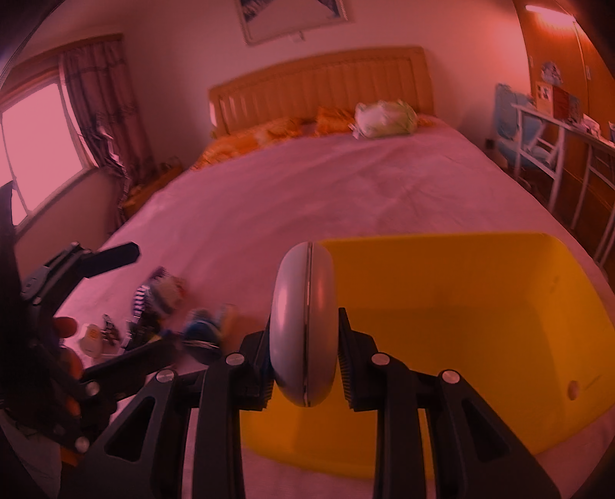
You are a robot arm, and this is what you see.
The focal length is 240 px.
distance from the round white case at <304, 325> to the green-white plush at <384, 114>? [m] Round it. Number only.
1.17

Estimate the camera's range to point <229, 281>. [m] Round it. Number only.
0.42

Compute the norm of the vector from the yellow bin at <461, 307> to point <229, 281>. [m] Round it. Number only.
0.39

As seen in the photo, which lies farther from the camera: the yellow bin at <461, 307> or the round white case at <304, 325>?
yellow bin

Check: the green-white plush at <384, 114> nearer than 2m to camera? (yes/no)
yes

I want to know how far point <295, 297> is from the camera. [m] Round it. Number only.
0.08

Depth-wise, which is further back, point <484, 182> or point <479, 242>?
point <484, 182>

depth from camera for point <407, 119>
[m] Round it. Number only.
0.95

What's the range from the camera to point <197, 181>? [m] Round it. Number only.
1.15

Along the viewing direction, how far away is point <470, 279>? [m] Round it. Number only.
0.25

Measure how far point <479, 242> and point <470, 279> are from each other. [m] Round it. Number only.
0.06

